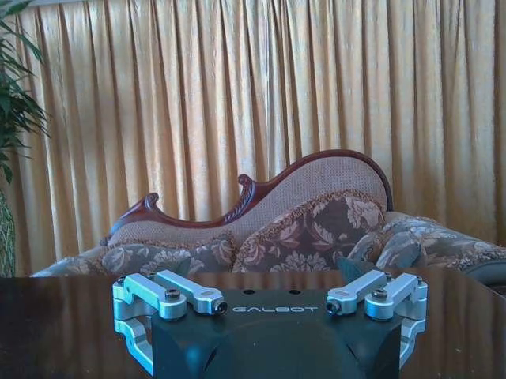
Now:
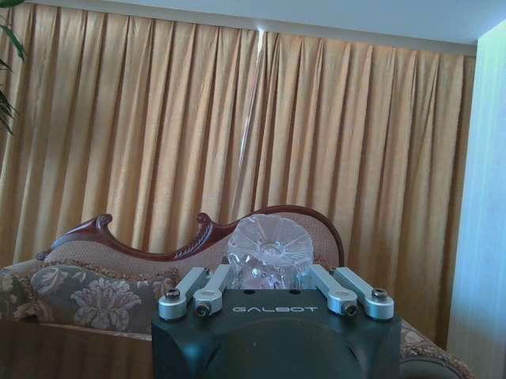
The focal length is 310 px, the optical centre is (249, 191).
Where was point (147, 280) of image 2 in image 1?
[205, 245]
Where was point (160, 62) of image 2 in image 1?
[169, 36]
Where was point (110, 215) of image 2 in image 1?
[156, 194]
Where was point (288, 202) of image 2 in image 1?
[322, 149]
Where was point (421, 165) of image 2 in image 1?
[457, 84]
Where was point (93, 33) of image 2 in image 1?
[98, 22]
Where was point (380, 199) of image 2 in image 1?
[417, 129]
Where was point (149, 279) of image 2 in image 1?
[206, 244]
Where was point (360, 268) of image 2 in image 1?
[407, 203]
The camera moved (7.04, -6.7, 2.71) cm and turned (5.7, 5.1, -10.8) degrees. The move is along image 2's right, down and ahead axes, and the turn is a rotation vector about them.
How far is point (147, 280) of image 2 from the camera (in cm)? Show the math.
Match in image 1: (205, 245)
Lens distortion: small
Without the rotation = (205, 245) rotated by (-5.7, -5.1, 10.8) degrees = (163, 266)
Shift in x = 163 − 147 = 16 px
Pixels from centre = 163 − 249 = -86 px
Depth = (focal length × move right − pixels from centre × move ahead) / shift = (310 × 7.04 − (-86) × 2.71) / 16 = (2182.4 − (-233.06)) / 16 = 2415.46 / 16 = 151.0 cm
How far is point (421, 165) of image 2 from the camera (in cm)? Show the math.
Match in image 1: (457, 84)
Lens distortion: small
Without the rotation = (457, 84) rotated by (-5.7, -5.1, 10.8) degrees = (427, 157)
Shift in y = 157 − 165 = -8 px, too small to triangulate
Depth by eye ≈ 232.5 cm
